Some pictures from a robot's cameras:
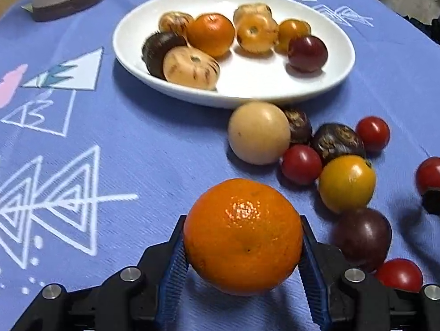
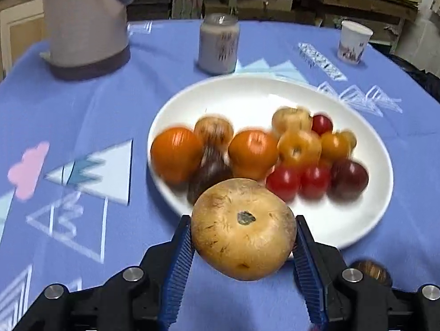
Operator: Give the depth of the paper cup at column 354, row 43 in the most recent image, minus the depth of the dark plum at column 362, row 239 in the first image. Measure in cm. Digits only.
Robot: 39.4
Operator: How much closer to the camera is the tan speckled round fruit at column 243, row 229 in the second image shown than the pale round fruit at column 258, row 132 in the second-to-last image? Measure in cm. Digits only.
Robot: 7.1
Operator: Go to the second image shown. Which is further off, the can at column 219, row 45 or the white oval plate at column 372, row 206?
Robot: can
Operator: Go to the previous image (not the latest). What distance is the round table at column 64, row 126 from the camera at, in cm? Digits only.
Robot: 20.1
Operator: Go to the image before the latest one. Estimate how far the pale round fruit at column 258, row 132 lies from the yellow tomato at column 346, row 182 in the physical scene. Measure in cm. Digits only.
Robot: 6.2
